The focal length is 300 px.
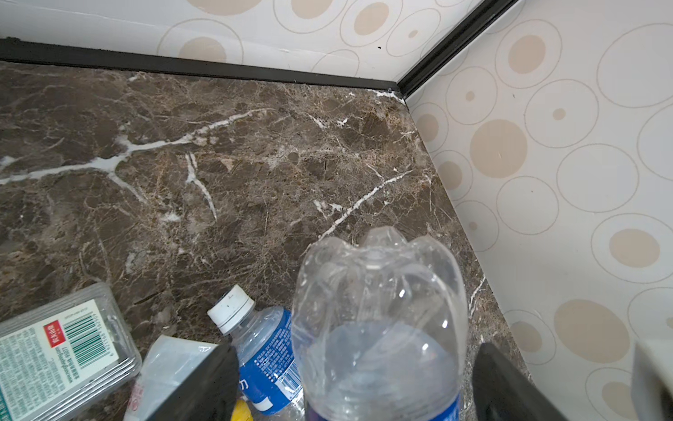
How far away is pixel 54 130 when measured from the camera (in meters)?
0.260

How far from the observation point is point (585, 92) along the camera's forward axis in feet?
1.458

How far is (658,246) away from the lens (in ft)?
1.390

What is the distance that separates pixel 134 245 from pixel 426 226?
0.400 metres

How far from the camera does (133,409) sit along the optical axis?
20.4 cm

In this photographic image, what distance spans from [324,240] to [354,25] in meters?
0.306

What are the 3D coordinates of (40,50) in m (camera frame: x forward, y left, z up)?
(0.285, 0.271, 0.139)

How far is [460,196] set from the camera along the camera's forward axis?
0.635 meters

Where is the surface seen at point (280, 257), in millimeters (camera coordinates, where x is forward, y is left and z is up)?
(337, 59, -47)

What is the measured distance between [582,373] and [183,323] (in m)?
0.659

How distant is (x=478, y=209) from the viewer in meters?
0.611

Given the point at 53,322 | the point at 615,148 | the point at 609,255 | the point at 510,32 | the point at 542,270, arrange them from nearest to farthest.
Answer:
the point at 53,322 → the point at 615,148 → the point at 609,255 → the point at 510,32 → the point at 542,270

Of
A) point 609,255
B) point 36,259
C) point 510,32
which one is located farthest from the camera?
point 510,32

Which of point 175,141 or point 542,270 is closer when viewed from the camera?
point 175,141

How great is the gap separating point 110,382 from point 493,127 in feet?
2.021

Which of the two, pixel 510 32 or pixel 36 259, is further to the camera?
pixel 510 32

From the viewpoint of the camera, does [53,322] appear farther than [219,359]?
Yes

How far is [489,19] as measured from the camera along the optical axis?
503 mm

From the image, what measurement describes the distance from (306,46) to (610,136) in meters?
0.483

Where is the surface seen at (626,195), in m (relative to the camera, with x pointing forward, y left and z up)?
(0.437, -0.445, 0.022)

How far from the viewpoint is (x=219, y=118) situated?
35.1 centimetres

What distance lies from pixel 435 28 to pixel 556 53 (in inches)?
7.96

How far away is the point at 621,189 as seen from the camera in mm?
439
